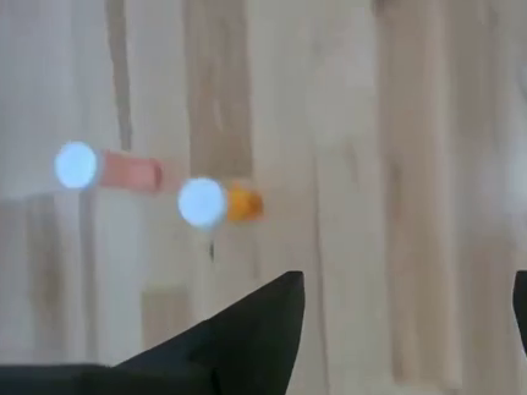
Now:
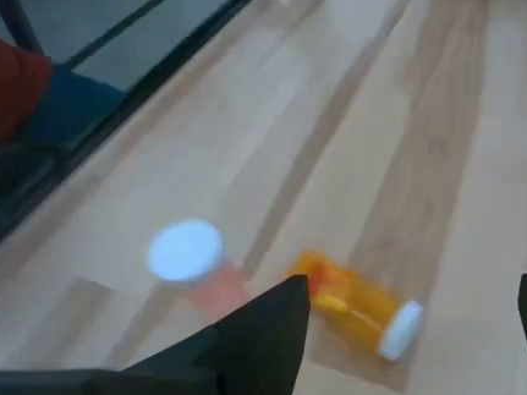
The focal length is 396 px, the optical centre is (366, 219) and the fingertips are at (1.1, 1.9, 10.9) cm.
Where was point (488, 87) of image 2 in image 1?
out of view
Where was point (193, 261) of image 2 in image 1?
[84, 172]
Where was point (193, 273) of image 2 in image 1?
[89, 180]
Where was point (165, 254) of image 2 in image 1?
[67, 171]
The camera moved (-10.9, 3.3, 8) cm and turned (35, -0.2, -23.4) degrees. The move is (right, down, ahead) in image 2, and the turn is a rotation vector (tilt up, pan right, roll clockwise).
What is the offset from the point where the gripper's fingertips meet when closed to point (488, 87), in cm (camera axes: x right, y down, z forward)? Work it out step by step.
Same point in image 1: out of view, so can't triangulate
Depth by eye ≈ 29.8 cm
Right of the camera = (x - centre x) × depth / focal length = (488 - 366) × 29.8 / 396 = 9.2 cm
Down from the camera = (y - centre y) × depth / focal length = (87 - 219) × 29.8 / 396 = -9.9 cm
Offset = (right, down, depth) - fingertips = (9.2, -9.9, 29.8) - (1.1, 1.9, 10.9) = (8.1, -11.8, 18.9) cm
Between the fingers? no
